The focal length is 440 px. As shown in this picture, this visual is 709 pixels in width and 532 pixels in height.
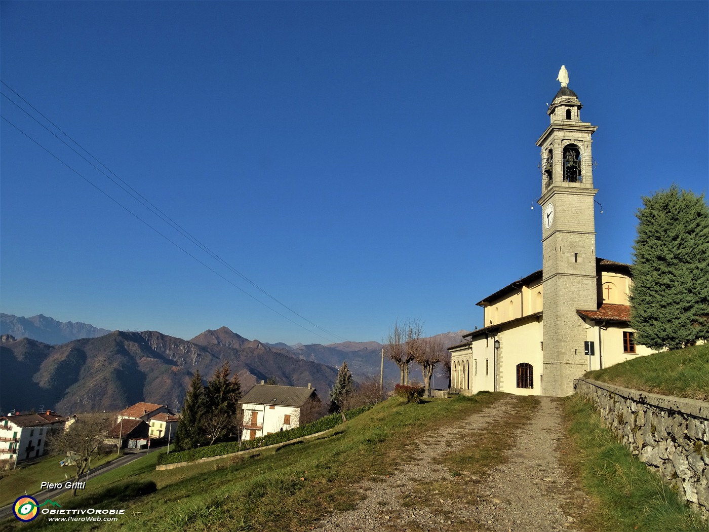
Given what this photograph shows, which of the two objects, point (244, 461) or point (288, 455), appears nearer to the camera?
point (288, 455)

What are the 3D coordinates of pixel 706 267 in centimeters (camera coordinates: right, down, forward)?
(1745, 9, 2158)

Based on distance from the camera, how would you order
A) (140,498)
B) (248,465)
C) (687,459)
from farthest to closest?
(248,465)
(140,498)
(687,459)

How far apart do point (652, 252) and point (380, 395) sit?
36.9m

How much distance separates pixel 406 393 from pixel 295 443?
9148 mm

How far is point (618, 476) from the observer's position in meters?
8.16

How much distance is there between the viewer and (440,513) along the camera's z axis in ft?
23.5

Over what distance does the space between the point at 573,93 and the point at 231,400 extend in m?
49.1

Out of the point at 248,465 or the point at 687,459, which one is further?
the point at 248,465

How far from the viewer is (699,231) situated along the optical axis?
2219cm

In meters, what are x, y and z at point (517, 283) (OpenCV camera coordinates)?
(13.95, 1.50, 37.31)

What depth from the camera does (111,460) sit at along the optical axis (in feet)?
204

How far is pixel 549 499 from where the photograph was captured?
7875mm

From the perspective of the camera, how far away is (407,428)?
16.1 metres

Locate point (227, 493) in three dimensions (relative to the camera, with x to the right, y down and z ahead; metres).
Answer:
(-2.56, 4.59, 8.80)

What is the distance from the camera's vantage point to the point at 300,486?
8.73 m

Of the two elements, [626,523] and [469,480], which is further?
[469,480]

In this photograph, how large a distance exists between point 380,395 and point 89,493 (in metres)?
33.6

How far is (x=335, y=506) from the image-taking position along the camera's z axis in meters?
7.55

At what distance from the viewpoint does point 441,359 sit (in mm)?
53094

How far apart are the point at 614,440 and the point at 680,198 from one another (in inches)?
712

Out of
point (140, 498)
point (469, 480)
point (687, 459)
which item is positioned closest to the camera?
point (687, 459)

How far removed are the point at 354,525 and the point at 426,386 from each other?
38.5 m
